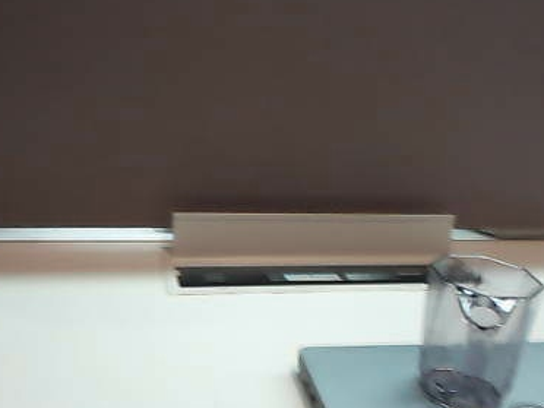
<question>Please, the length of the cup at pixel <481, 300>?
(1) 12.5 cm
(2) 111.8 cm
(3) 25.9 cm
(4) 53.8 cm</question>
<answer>1</answer>
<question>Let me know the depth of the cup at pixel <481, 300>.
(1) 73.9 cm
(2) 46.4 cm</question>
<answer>2</answer>
